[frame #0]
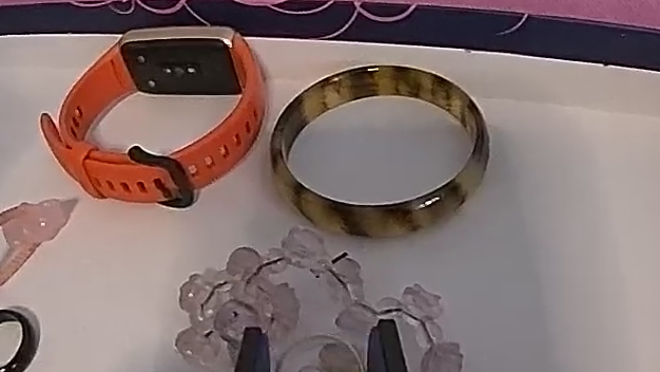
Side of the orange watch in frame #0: left.
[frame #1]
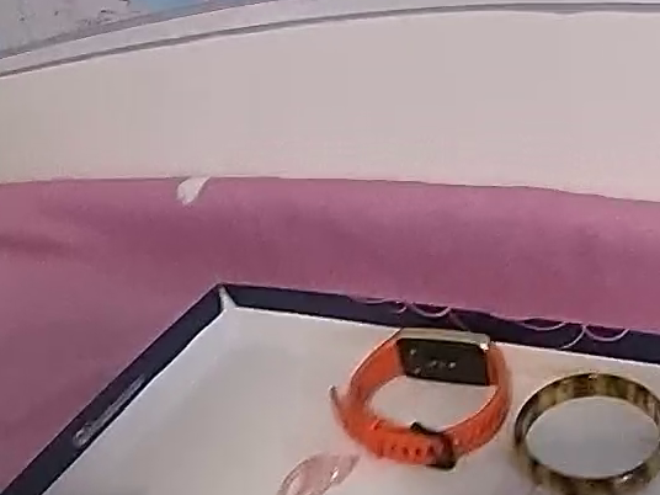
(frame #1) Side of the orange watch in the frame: right.
